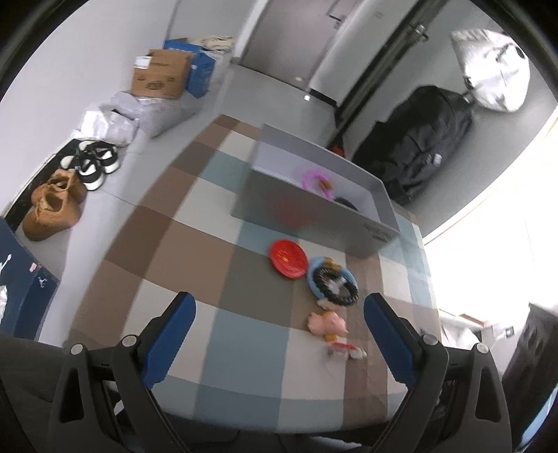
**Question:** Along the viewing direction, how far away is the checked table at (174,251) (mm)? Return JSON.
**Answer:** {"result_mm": 164}

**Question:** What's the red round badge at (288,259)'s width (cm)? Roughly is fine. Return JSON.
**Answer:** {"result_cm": 4}

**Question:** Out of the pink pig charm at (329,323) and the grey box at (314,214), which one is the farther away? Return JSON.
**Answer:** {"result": "grey box"}

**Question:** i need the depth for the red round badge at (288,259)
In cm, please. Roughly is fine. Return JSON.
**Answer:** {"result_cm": 20}

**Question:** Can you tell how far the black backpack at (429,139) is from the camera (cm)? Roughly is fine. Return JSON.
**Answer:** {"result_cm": 39}

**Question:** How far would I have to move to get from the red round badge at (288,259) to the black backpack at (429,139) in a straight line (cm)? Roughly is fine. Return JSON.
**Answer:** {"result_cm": 48}

